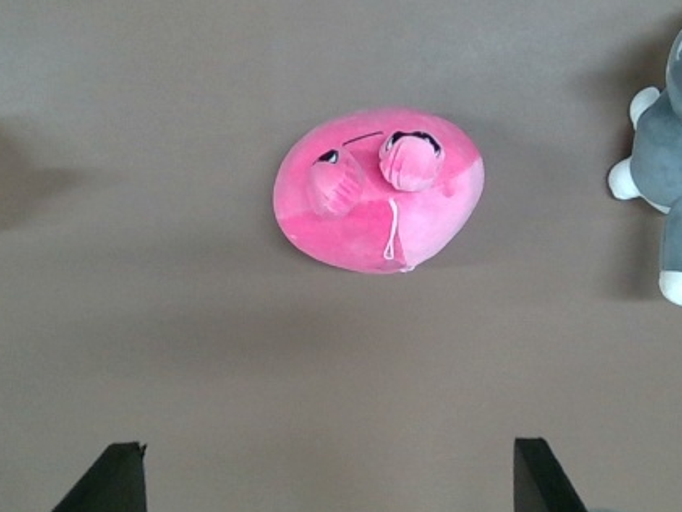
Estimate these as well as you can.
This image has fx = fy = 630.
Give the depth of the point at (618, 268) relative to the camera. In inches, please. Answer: 25.0 inches.
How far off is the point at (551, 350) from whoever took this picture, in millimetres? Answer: 659 millimetres.
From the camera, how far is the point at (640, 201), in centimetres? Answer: 61.8 centimetres.
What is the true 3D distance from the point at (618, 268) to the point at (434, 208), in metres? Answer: 0.250 metres.
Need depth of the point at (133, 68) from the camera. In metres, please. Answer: 0.636 metres.
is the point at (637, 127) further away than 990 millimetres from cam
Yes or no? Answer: No.
